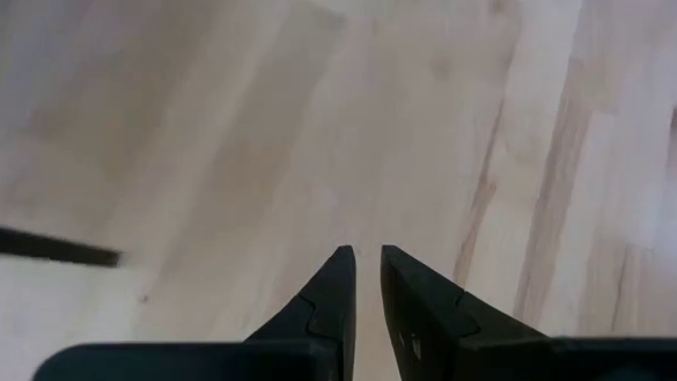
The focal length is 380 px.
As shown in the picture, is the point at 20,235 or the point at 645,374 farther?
the point at 20,235

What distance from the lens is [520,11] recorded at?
32.9cm

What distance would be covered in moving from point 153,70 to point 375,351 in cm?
25.8

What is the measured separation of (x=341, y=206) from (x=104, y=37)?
0.223 meters

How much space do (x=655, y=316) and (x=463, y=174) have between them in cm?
16.9

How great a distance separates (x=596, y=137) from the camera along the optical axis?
0.304 meters

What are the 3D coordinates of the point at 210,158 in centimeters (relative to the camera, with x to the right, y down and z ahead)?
(-9.2, -2.3, 26.6)

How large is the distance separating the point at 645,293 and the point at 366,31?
11.36 inches

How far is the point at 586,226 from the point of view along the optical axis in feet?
0.929

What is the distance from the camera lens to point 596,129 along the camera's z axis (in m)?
0.306

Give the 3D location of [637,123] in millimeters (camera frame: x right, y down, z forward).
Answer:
(246, -55, 312)

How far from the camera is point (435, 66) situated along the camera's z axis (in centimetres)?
30.6

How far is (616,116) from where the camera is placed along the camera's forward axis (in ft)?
1.021

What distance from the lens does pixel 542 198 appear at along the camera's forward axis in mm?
285

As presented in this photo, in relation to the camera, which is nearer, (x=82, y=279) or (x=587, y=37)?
(x=82, y=279)

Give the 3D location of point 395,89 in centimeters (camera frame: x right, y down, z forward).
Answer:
(4.4, -7.9, 29.6)

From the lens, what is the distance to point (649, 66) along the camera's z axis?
328 mm

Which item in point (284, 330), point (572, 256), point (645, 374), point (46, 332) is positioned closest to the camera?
point (645, 374)

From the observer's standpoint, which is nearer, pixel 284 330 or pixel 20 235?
pixel 284 330

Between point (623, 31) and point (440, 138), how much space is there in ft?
0.678

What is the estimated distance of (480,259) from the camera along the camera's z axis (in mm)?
268

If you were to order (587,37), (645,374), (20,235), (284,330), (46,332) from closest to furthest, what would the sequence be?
(645,374)
(284,330)
(20,235)
(46,332)
(587,37)

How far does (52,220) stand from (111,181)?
0.145 feet
